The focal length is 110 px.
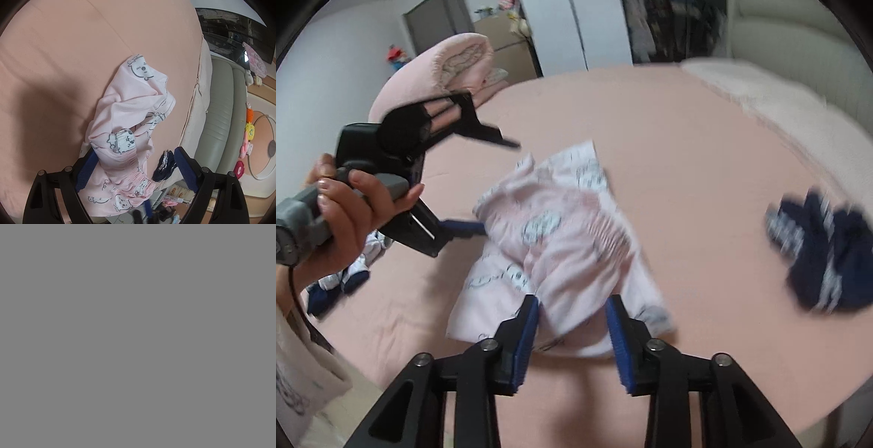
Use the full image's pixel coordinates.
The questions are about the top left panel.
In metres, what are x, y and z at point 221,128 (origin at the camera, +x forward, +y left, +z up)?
(0.733, -0.787, -0.103)

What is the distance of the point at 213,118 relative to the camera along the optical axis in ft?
2.62

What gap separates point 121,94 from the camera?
0.368 ft

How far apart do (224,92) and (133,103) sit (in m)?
1.18

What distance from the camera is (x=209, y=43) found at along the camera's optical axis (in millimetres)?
1162

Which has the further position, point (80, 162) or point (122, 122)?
point (122, 122)

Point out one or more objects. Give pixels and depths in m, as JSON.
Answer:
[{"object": "grey-green padded headboard", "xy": [222, 110], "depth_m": 0.769}, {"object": "cream blanket strip", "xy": [198, 110], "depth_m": 0.613}, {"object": "pink cartoon-print garment", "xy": [131, 107], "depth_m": 0.108}]

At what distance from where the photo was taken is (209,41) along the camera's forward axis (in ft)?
3.68

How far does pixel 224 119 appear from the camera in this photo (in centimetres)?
74.2

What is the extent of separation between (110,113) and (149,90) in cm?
5.3

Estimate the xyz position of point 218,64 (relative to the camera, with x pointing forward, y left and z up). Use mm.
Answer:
(884, -1010, 652)

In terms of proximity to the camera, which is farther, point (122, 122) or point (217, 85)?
point (217, 85)

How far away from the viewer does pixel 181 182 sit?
0.76 metres

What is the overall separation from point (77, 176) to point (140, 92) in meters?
0.11

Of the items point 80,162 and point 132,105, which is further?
point 132,105

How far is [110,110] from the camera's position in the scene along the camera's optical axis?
9.7 cm

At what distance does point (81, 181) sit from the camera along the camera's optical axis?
65 mm

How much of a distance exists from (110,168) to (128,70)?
114 millimetres
